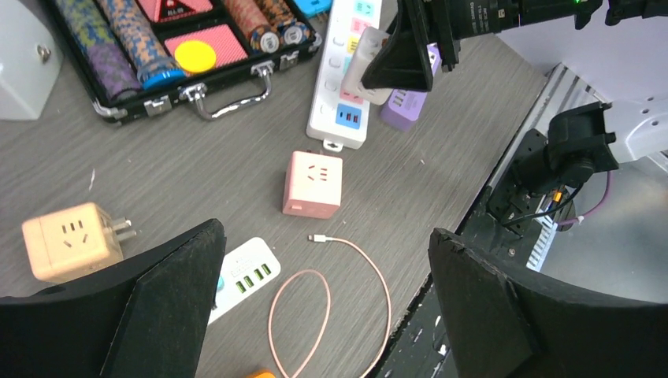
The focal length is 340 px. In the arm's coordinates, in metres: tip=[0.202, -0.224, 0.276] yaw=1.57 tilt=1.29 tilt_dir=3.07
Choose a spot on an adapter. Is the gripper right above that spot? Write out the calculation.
Adapter: pixel (72, 240)
Going straight down, the gripper lands at: (272, 295)
Offset right in the image ≈ -0.184 m
Offset up in the image ≈ 0.035 m
Image right, in the arm's axes = (cos(yaw), sin(yaw)) = (cos(1.57), sin(1.57)) = (0.001, 1.000)
Image up, in the arm's axes = (-sin(yaw), cos(yaw)) = (-1.000, 0.001)
Move = offset right × image right + offset up × image up = -0.184 × (0.001, 1.000) + 0.035 × (-1.000, 0.001) = (-0.035, -0.184) m
Goal = tip + move = (0.202, -0.224) + (-0.035, -0.184) = (0.167, -0.408) m
Distance to move = √((-0.035)² + (-0.184)²) = 0.187 m
Lined up (within 0.02 m)? 0.187 ≥ 0.02, so no
